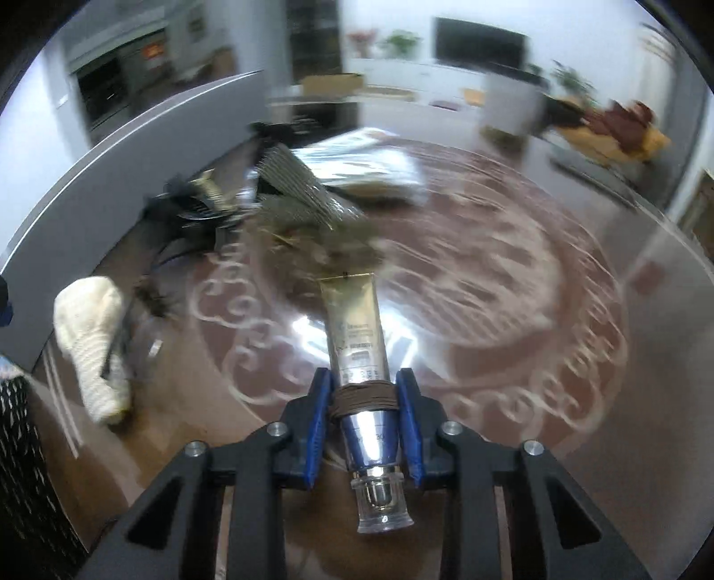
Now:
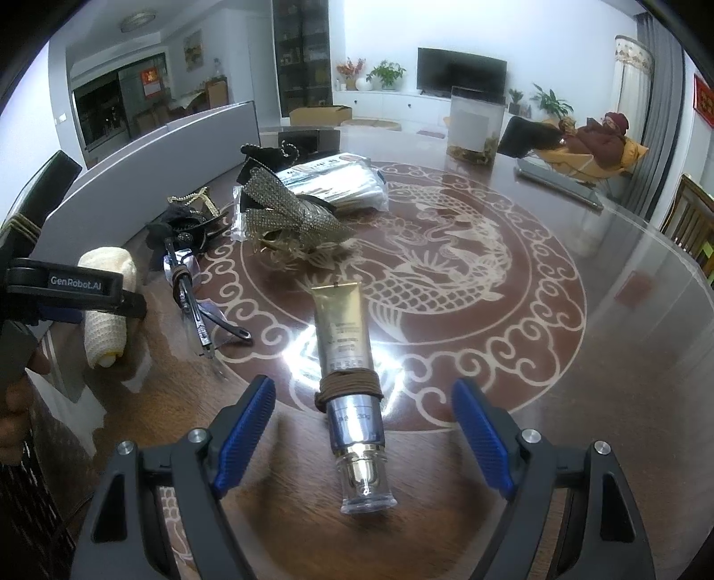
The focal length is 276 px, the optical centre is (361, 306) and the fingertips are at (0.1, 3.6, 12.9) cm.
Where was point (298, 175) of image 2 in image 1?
[318, 156]
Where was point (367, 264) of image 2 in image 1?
[401, 274]
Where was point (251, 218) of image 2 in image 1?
[266, 208]
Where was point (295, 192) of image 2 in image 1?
[318, 178]
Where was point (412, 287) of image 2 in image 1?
[454, 307]
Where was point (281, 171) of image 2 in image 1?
[298, 151]
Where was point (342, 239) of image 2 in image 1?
[369, 237]
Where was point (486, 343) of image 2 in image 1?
[532, 378]
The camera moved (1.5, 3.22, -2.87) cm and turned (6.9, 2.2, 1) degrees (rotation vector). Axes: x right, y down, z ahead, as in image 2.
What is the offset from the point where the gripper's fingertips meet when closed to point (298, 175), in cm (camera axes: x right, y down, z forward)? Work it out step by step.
In image 1: (318, 156)
Lens distortion: large, but it mostly cancels out here
Corrected for the turn = (318, 156) rotated by (-6.9, -2.2, -1) degrees = (308, 197)
Parallax in y = 197 - 175 = 22 px
Pixels from centre = 197 - 306 = -109 px
Depth = (focal length · move down - pixels from centre · move ahead) / parallax = (276 · 3.22 - (-109) · (-2.87)) / 22 = (888.72 - 312.83) / 22 = 575.89 / 22 = 26.2 cm
Right of the camera ≈ -6.6 cm
Down from the camera ≈ -13.8 cm
From the fingertips = (right, down, depth) - fingertips = (-6.6, -13.8, 26.2) - (0.1, 3.6, 12.9) = (-6.7, -17.4, 13.3) cm
Between the fingers? no
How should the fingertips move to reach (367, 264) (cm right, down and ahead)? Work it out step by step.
In image 1: (401, 274)
Lens distortion: small
Corrected for the turn = (401, 274) rotated by (-6.9, -2.2, -1) degrees = (390, 307)
Parallax in y = 307 - 264 = 43 px
Pixels from centre = 307 - 306 = 1 px
Depth = (focal length · move down - pixels from centre · move ahead) / parallax = (276 · 3.22 - 1 · (-2.87)) / 43 = (888.72 - (-2.87)) / 43 = 891.59 / 43 = 20.7 cm
Right of the camera = (x - centre x) · depth / focal length = (367 - 361) · 20.7 / 276 = 0.4 cm
Down from the camera = (y - centre y) · depth / focal length = (264 - 306) · 20.7 / 276 = -3.1 cm
From the fingertips = (right, down, depth) - fingertips = (0.4, -3.1, 20.7) - (0.1, 3.6, 12.9) = (0.3, -6.7, 7.8) cm
Between the fingers? no
